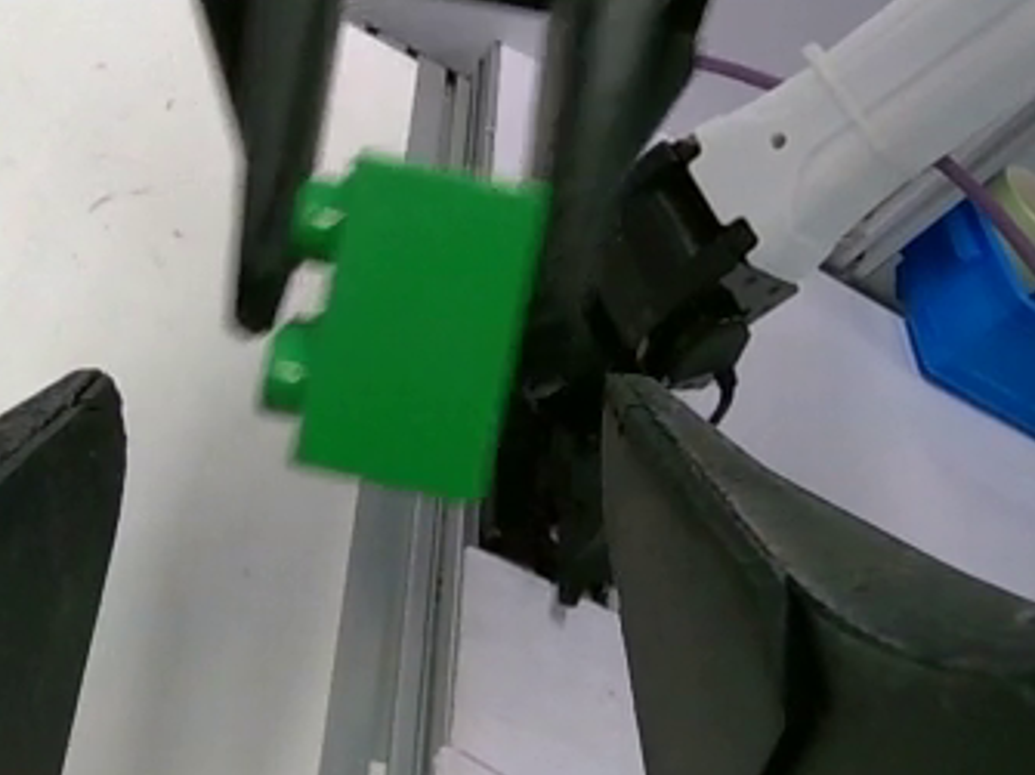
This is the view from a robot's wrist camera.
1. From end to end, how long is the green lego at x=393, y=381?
3.1 centimetres.
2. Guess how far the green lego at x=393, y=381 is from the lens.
12.0 centimetres.
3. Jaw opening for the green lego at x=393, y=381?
1.9 centimetres.
